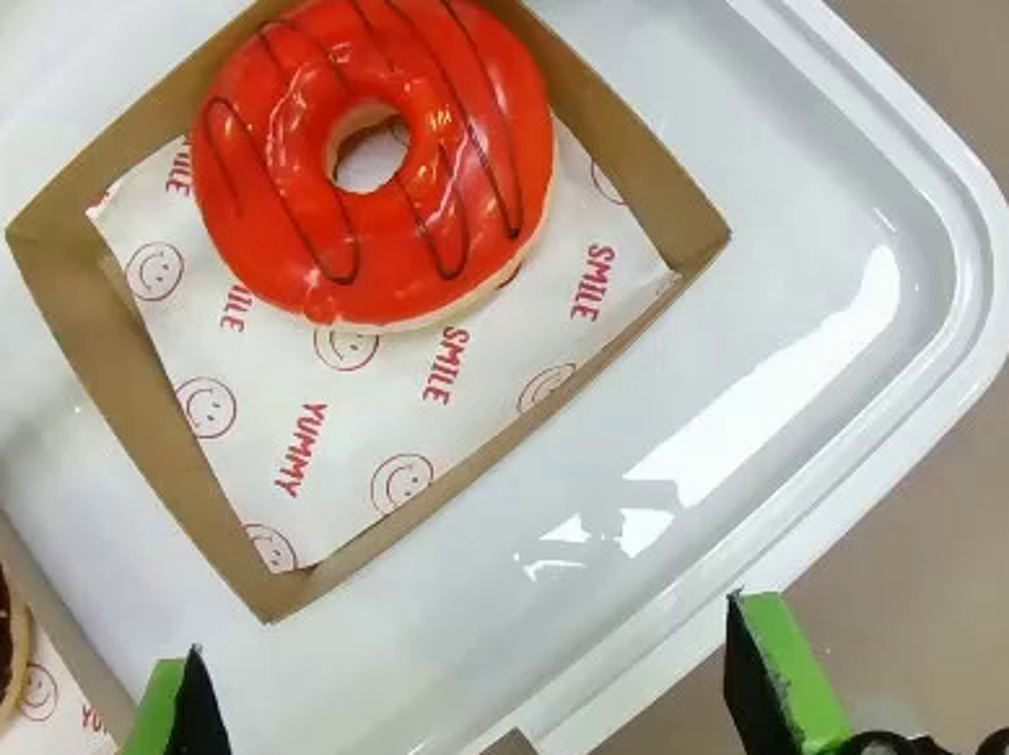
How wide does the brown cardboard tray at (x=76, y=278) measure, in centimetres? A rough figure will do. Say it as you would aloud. Fifteen centimetres.
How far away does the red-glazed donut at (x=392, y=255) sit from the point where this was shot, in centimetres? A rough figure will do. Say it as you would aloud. Twenty-two centimetres.
